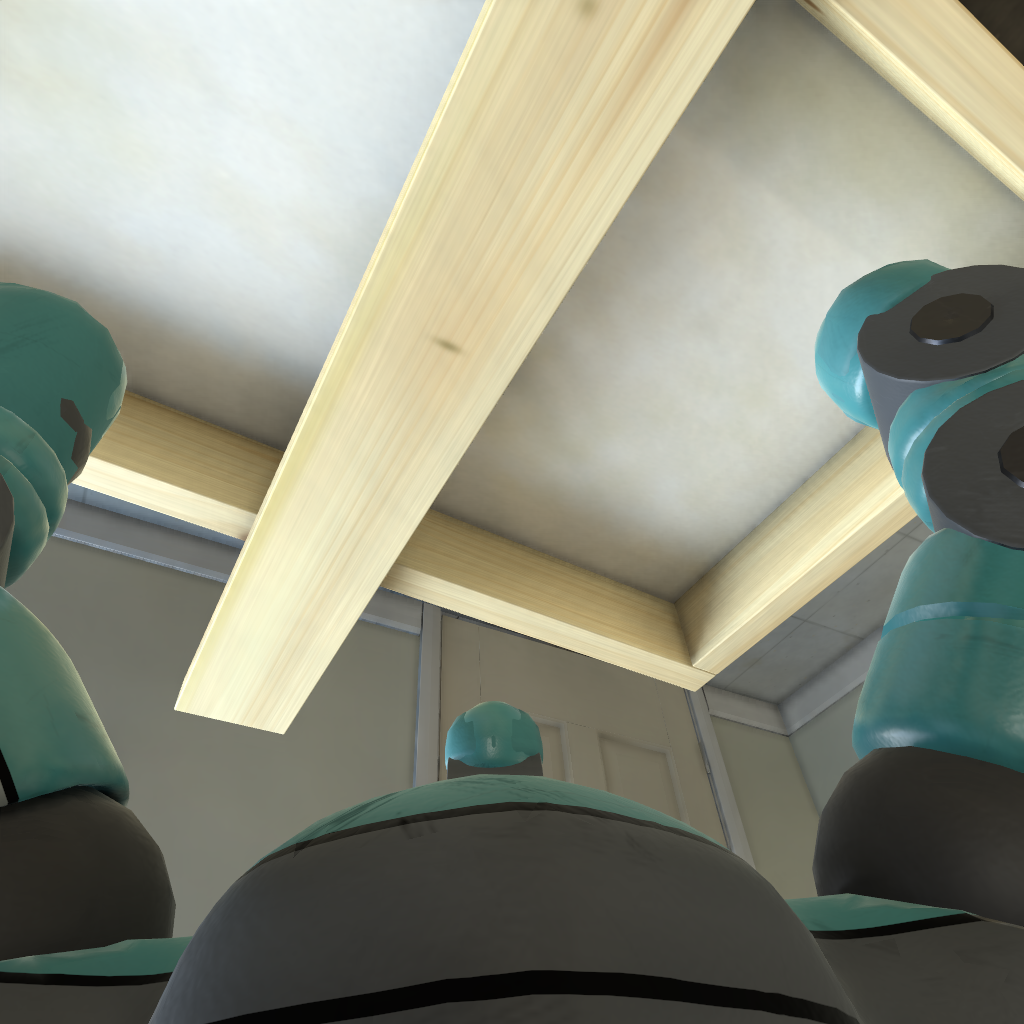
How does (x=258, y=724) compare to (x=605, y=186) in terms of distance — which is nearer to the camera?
(x=605, y=186)

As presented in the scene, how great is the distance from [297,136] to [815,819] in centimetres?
221.2

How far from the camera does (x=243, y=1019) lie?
1.09 inches

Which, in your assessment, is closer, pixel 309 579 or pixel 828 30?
pixel 828 30

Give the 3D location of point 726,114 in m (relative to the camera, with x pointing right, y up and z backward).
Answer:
(0.074, 0.136, -0.245)

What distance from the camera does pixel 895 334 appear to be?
3.51 inches

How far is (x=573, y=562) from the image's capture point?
389 mm

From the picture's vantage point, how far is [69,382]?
0.088 meters

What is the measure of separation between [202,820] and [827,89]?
53.95 inches

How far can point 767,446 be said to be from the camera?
0.343m

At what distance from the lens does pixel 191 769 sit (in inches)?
50.88

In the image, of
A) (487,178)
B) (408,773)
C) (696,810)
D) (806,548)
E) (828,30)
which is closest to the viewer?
(487,178)

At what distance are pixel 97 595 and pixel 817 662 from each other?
1882mm

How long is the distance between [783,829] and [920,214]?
77.99 inches

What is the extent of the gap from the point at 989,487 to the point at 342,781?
1496mm

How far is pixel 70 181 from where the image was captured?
9.75 inches

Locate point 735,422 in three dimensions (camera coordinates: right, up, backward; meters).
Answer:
(0.104, 0.042, -0.333)

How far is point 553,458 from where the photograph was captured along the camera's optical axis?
1.117 ft

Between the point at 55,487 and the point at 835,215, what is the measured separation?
0.280 m

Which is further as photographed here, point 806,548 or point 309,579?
point 806,548

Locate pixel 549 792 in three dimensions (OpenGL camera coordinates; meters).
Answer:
(0.002, -0.014, -0.036)

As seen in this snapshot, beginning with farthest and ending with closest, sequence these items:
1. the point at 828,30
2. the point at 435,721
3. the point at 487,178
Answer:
the point at 435,721 → the point at 828,30 → the point at 487,178

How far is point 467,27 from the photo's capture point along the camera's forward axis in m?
0.224
